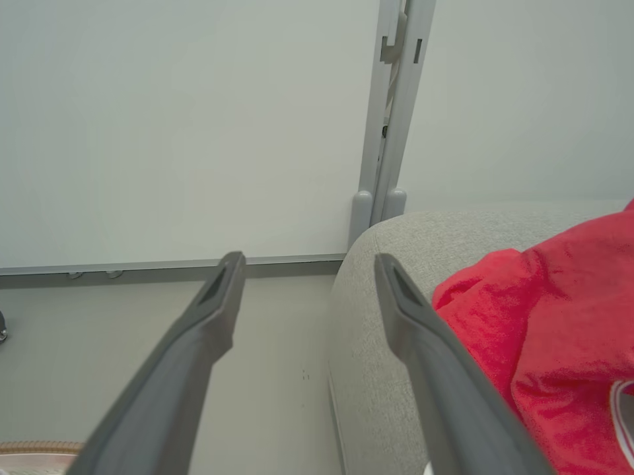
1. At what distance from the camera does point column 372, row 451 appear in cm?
26.2
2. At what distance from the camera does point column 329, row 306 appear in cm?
44.8
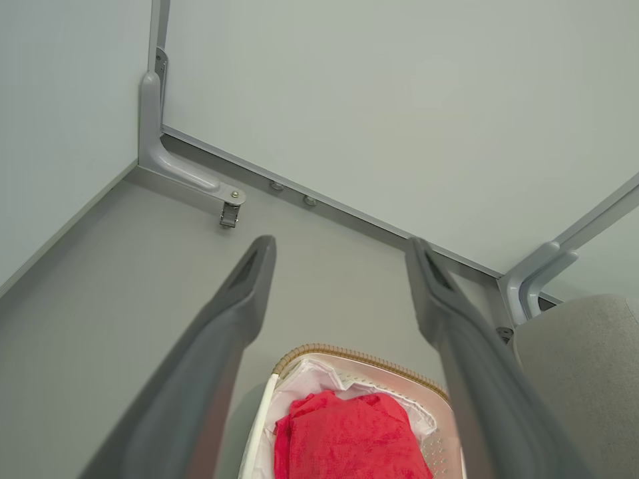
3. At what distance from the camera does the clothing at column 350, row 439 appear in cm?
39.1
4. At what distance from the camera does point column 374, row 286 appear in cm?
76.5
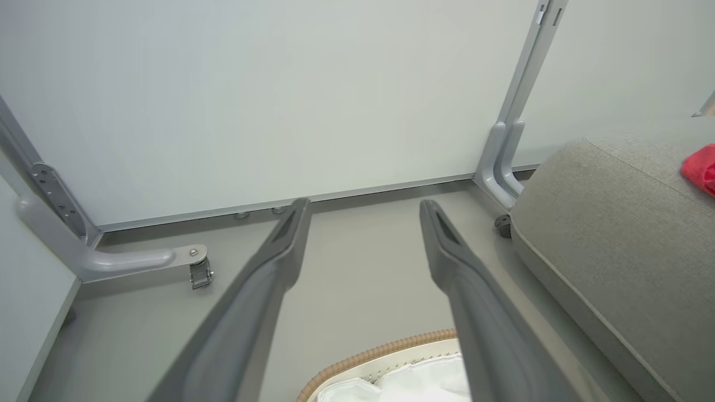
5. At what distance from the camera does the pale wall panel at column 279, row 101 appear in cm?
50.8
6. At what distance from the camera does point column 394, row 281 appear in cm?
58.7
